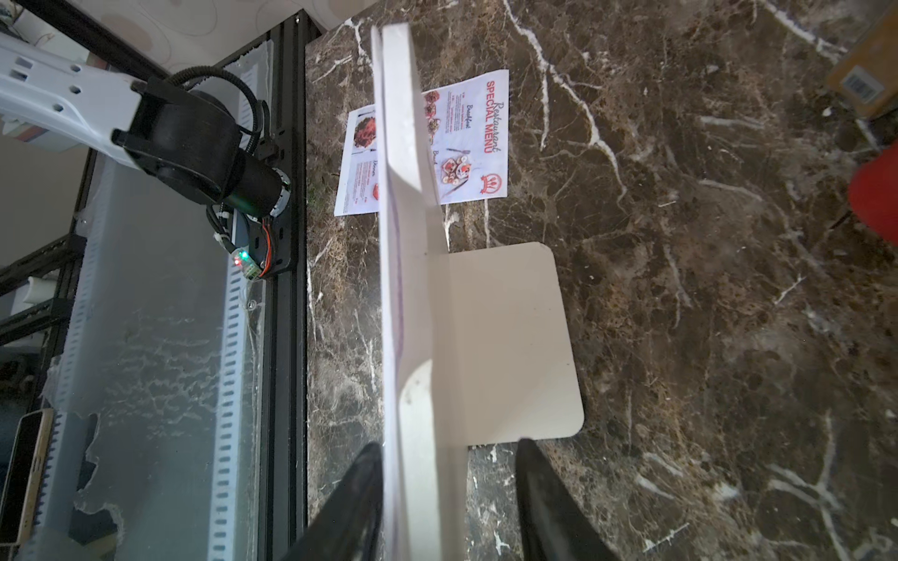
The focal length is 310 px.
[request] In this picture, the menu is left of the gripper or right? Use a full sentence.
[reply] Relative to the end effector, the menu falls on the right.
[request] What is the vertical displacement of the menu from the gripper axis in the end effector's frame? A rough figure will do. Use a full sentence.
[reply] In tool coordinates, the vertical delta from the gripper's pointing axis to the menu is 9 centimetres up.
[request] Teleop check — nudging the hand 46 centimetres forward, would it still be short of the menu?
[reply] no
